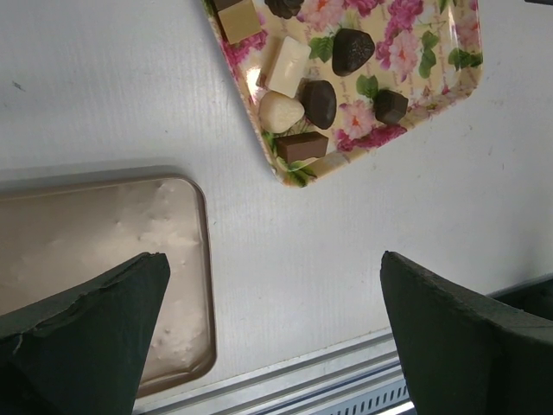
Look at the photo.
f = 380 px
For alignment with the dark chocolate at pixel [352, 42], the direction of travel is right.
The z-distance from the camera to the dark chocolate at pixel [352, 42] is 27.0 cm.
